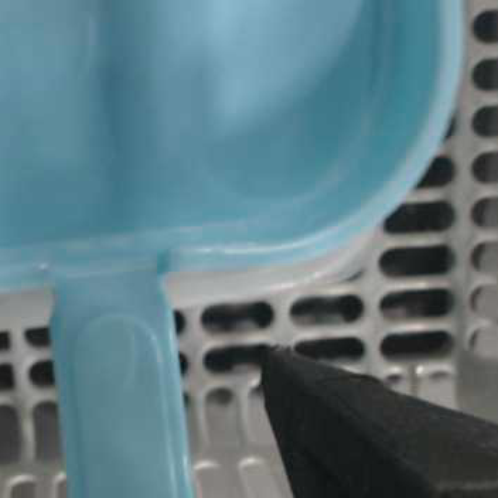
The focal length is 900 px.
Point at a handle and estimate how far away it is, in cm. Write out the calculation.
Pixel: (122, 468)
Endpoints: (65, 455), (186, 442)
Size in pixels = √((186 − 65)² + (455 − 442)²) = 122 px
True size ≈ 2.4 cm
Distance from the camera = focal length × true size ÷ size in pixels = 900 × 2.4 ÷ 122 = 17.7 cm
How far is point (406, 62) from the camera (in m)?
0.17
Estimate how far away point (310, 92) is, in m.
0.18
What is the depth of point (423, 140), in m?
0.16
